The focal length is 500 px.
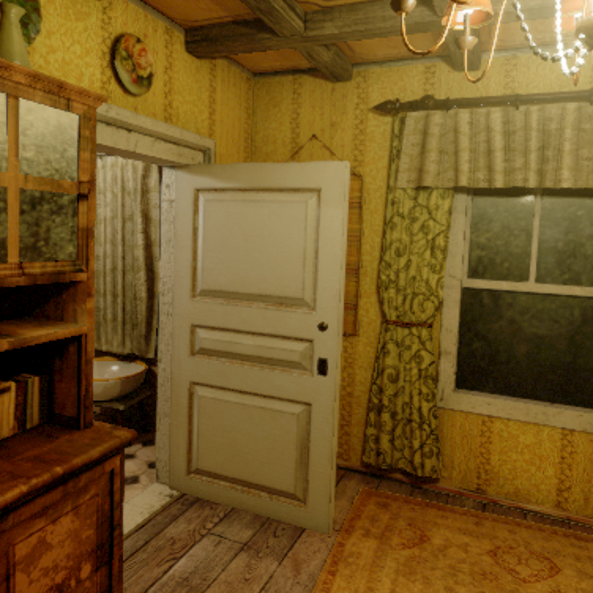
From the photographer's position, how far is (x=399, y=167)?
10.6 ft

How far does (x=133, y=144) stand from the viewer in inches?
103

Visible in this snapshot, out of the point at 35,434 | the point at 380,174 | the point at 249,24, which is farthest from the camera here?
the point at 380,174

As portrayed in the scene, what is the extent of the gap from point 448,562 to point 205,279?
2.06m

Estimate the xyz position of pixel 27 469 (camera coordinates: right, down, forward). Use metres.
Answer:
(-0.84, 0.54, 1.61)

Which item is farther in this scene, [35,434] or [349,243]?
[349,243]

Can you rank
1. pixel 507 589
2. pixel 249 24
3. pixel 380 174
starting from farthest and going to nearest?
pixel 380 174 > pixel 249 24 > pixel 507 589

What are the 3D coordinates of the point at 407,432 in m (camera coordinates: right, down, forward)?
(0.75, 0.91, 3.48)

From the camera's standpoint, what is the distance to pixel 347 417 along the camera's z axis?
3.75 meters

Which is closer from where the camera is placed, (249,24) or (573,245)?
(249,24)

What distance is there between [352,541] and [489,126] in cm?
255

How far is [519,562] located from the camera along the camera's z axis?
2.80 meters

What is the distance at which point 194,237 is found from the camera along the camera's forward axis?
3.11 meters

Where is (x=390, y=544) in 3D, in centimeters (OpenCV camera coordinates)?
(52, 138, 290)

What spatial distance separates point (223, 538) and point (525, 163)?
9.10ft

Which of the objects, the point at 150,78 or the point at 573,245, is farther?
the point at 573,245

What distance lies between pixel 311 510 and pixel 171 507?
903 millimetres

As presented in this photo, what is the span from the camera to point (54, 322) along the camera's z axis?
6.29 feet

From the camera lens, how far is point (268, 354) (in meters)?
2.97

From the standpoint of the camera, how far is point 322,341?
284 cm

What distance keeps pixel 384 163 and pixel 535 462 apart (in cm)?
218

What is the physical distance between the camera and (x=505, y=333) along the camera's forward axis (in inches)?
132

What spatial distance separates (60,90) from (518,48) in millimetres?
2714
